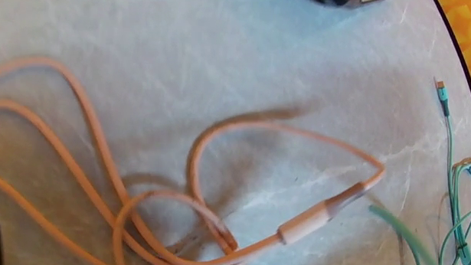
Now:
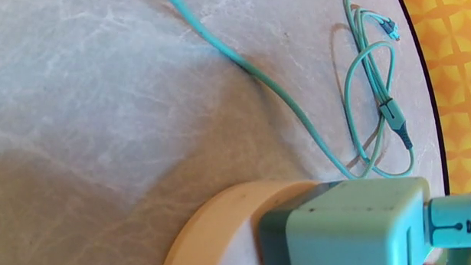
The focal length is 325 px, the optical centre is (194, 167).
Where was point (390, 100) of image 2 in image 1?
[465, 245]
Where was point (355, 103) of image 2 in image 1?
[444, 255]
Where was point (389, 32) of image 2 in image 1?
out of view
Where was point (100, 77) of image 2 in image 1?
out of view
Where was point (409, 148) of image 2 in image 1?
out of view
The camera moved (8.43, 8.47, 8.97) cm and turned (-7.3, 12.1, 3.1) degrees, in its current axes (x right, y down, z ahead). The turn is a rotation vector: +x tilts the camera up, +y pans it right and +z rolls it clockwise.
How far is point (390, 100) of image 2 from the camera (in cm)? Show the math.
In image 1: (465, 245)
Lens distortion: too large to triangulate
Estimated depth ≈ 20.6 cm
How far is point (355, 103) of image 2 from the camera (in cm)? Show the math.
In image 1: (444, 255)
Lens distortion: too large to triangulate
Estimated depth ≈ 19.6 cm
